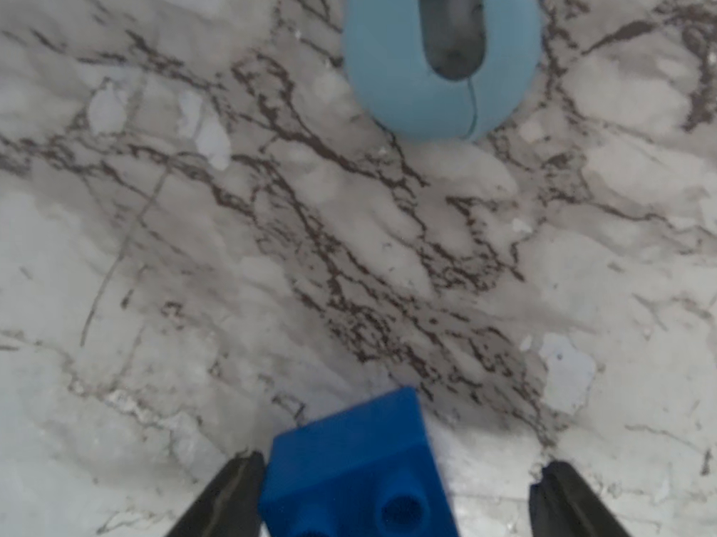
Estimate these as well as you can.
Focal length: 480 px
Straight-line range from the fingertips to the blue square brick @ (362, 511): 1.5 cm.
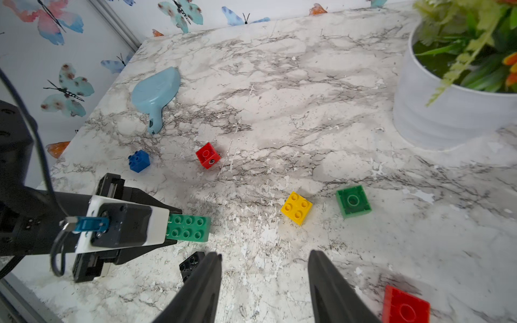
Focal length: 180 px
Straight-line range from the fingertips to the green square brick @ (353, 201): 18.2 cm.
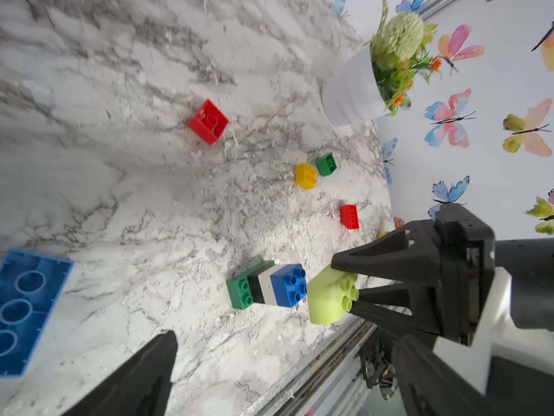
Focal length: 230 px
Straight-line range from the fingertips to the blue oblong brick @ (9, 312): 16.8 cm.
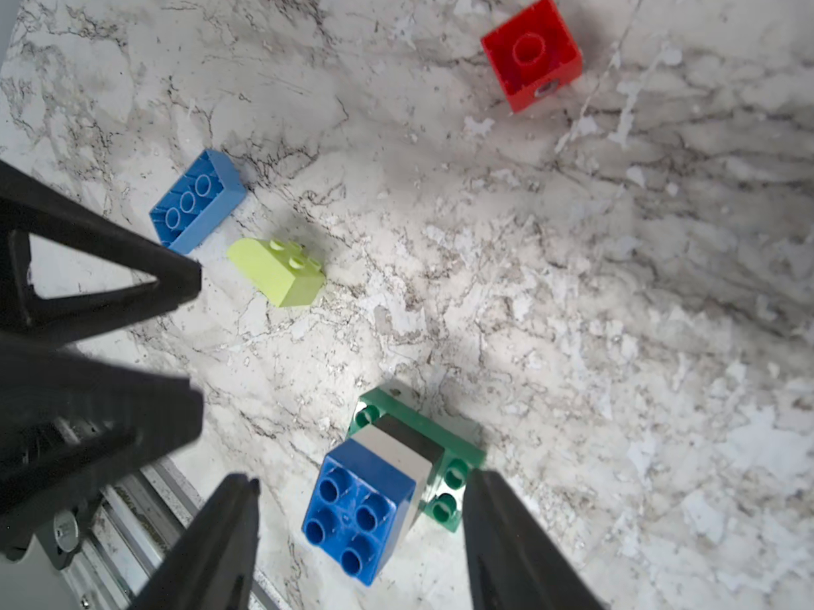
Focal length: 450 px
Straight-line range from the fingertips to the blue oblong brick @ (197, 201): 22.5 cm.
